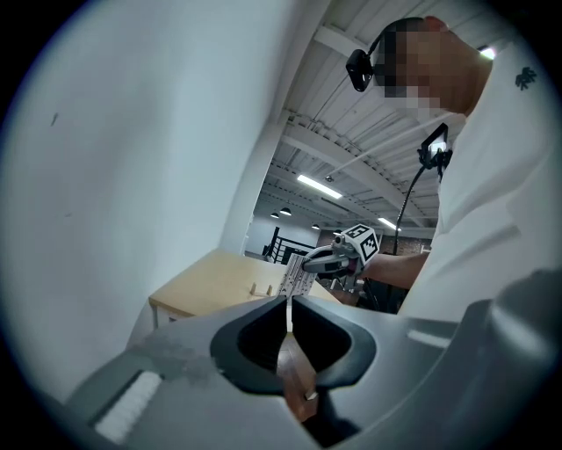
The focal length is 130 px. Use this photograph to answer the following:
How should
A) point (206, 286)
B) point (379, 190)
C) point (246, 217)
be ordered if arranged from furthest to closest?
point (379, 190), point (246, 217), point (206, 286)

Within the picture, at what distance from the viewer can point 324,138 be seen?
2153 mm

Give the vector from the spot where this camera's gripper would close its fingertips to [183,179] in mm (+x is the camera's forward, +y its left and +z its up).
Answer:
(293, 372, 227)

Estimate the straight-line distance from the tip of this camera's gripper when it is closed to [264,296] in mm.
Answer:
608

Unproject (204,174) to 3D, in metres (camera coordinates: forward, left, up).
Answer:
(0.548, 0.375, 0.248)

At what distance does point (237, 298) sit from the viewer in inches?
21.21

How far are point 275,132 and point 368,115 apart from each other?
1.38m

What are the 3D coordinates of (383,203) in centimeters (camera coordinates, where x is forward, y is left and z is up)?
(343.4, -301.3, 71.4)

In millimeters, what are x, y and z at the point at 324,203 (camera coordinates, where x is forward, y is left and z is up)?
(4213, -1342, 774)

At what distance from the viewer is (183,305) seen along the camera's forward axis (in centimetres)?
35.8

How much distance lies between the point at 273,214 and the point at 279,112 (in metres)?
3.03

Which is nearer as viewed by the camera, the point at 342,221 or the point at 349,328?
the point at 349,328

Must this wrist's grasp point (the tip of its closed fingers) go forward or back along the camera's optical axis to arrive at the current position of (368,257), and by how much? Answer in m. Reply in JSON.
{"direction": "forward", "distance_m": 0.172}

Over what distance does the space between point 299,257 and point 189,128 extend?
20.14 inches

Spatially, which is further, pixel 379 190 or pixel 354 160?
pixel 379 190

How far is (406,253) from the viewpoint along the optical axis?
141.25 inches

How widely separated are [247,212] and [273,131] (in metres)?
1.25

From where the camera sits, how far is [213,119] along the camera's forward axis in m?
0.42

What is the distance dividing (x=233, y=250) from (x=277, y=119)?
77.53 inches

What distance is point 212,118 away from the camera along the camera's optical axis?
0.41m

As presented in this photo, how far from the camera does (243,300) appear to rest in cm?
54.0

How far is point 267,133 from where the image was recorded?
5.415 ft

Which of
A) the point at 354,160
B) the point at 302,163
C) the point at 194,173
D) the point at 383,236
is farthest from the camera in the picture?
the point at 383,236

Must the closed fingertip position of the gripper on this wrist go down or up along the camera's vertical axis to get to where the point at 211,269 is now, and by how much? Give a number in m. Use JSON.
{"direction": "down", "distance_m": 0.205}

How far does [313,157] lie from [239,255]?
2.57 meters

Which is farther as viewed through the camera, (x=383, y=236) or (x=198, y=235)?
(x=383, y=236)

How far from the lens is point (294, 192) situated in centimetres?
423.5
